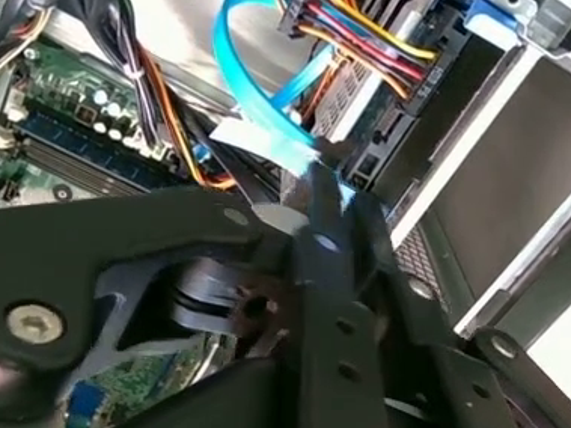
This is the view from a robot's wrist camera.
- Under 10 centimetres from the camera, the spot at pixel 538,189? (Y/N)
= N
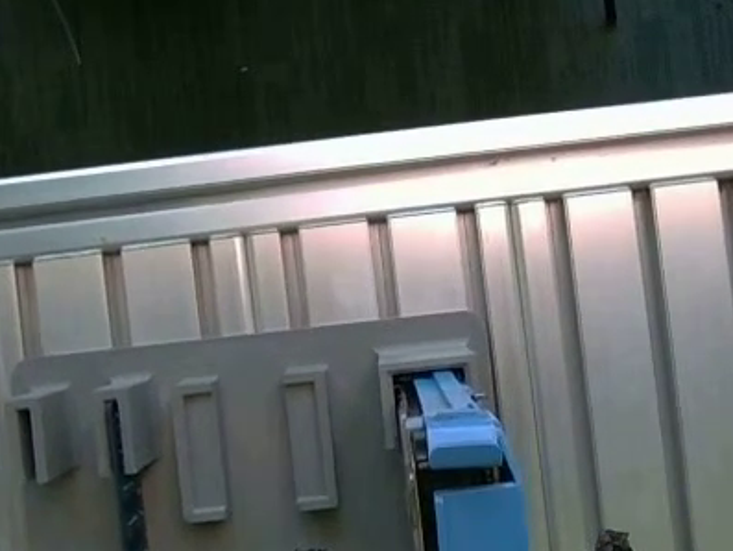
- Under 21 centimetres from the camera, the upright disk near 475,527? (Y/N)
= Y
